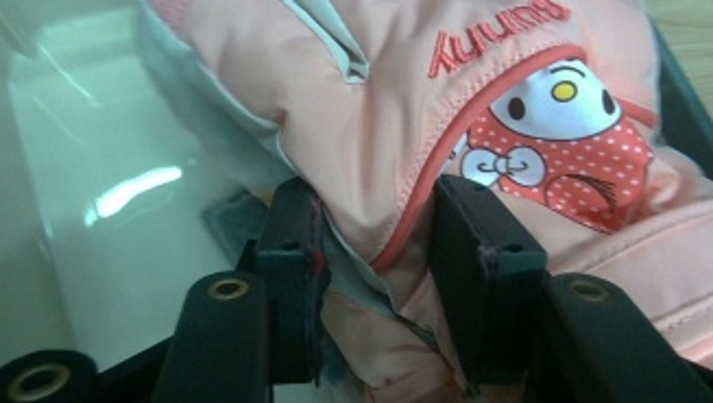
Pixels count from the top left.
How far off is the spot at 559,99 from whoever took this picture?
3.8 in
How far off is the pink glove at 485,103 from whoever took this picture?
3.6 in
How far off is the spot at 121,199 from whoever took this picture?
6.6 in
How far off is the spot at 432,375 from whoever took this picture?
3.8 in
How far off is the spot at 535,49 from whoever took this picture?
3.7 in
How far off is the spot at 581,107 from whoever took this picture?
3.8 in
